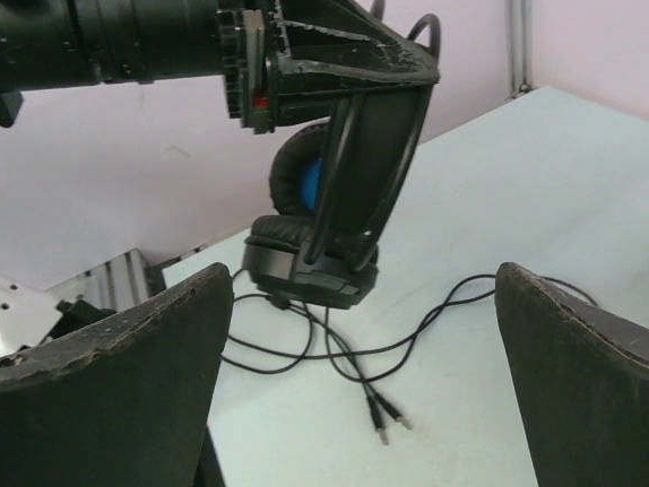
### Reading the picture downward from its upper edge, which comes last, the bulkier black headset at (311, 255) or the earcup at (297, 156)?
The bulkier black headset.

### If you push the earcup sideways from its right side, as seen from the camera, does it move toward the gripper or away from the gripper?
Away from the gripper.

